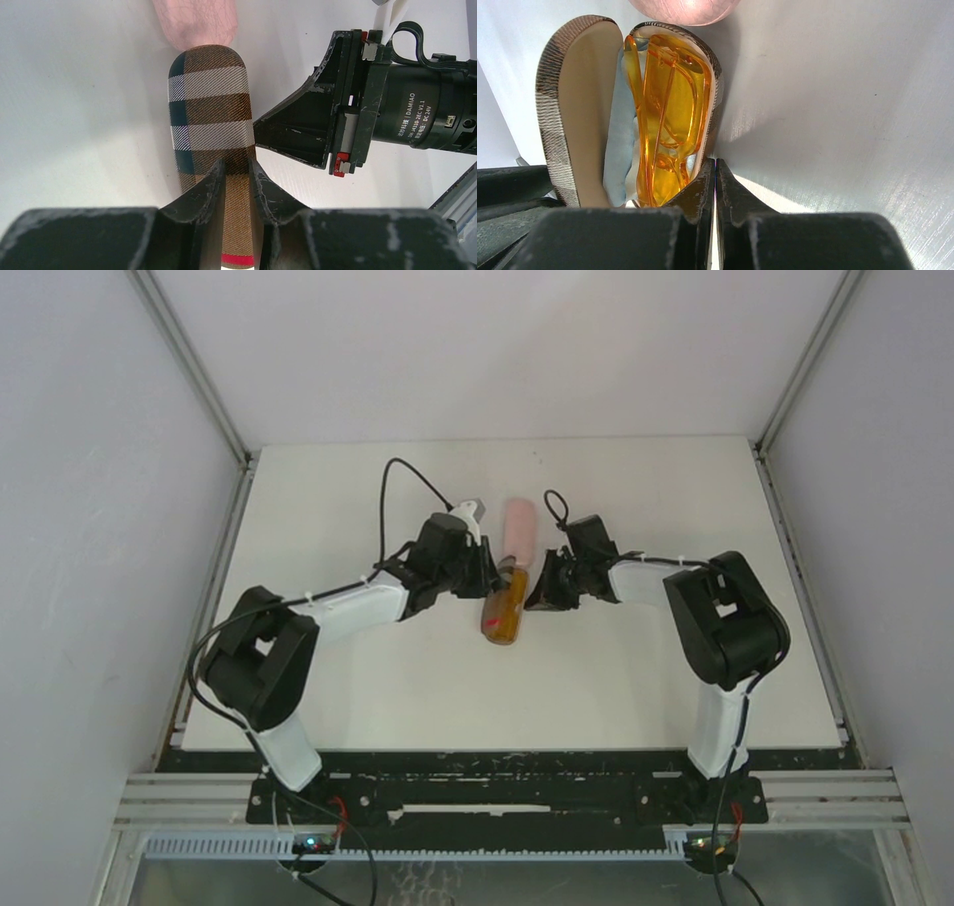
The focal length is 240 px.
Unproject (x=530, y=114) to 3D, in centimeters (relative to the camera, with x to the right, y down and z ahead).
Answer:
(-30.6, -3.3, 39.1)

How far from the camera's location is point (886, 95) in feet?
0.28

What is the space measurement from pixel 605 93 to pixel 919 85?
13.8 centimetres

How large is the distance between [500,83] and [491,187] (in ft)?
1.47

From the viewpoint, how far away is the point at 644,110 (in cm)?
13.8

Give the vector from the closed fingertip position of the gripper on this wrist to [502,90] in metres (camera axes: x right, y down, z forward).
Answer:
(-0.397, -0.100, 0.295)

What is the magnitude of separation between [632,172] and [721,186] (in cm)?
7.7

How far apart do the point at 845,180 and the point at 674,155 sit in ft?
0.29

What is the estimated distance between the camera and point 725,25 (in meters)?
0.11

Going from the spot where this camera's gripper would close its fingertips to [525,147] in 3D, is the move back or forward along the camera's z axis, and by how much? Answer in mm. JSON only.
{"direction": "forward", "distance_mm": 361}

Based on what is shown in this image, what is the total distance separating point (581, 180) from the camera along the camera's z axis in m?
0.12

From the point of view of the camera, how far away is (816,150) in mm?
110

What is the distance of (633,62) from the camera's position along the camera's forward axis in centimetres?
12.9

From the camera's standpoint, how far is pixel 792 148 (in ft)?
0.39

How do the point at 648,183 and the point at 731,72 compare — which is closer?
the point at 731,72

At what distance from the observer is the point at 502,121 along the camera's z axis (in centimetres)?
58.5

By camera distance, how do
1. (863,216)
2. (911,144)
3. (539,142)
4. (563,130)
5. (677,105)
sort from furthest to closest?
(539,142)
(677,105)
(563,130)
(911,144)
(863,216)

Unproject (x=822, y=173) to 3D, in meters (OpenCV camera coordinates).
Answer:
(0.049, 0.018, 0.112)

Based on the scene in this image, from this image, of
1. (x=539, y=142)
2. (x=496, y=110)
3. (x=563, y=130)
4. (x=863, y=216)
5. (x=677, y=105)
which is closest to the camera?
(x=863, y=216)

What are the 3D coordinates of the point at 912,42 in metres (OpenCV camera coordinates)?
(0.062, -0.029, 0.076)

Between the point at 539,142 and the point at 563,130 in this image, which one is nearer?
the point at 563,130

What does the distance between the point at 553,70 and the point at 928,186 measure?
0.500 feet

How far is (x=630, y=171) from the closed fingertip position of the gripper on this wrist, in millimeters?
53

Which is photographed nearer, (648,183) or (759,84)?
(759,84)

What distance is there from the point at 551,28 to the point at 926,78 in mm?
283

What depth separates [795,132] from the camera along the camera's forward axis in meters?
0.11

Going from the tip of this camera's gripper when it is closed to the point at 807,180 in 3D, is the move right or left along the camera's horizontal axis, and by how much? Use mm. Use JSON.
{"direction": "right", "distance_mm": 46}
